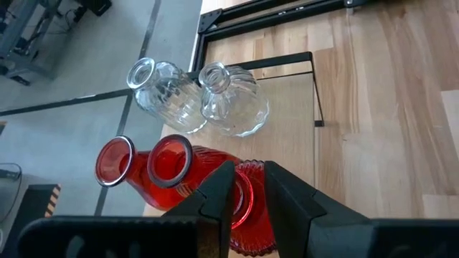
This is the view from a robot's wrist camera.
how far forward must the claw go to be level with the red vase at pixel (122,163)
~7.1 cm.

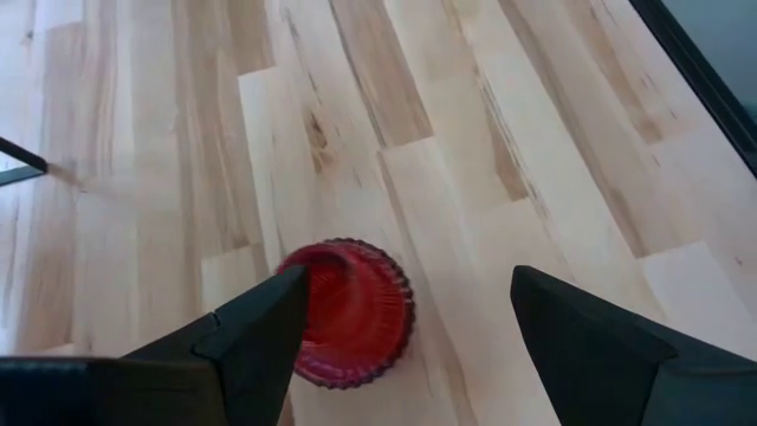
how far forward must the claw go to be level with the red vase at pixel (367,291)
~2.7 cm.

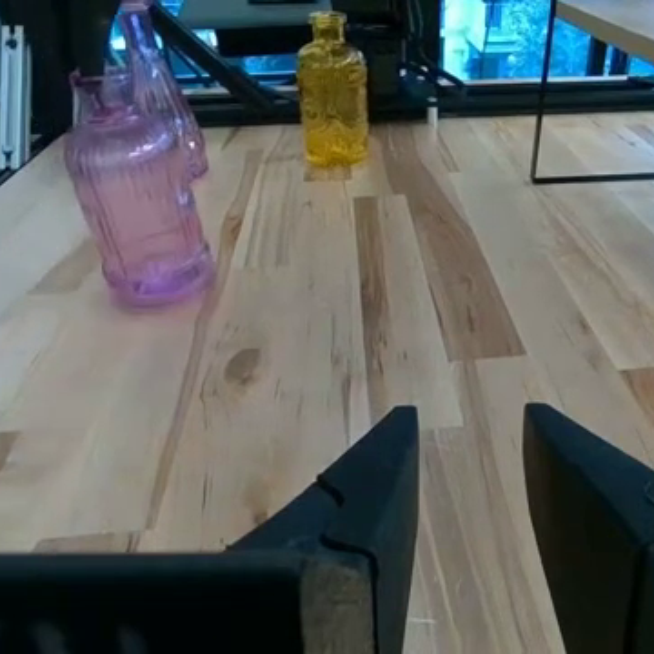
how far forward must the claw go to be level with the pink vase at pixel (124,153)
~22.4 cm.

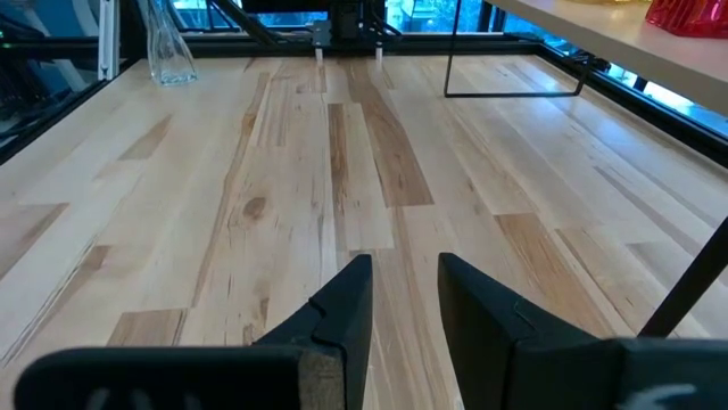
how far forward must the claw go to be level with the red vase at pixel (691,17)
~13.7 cm.

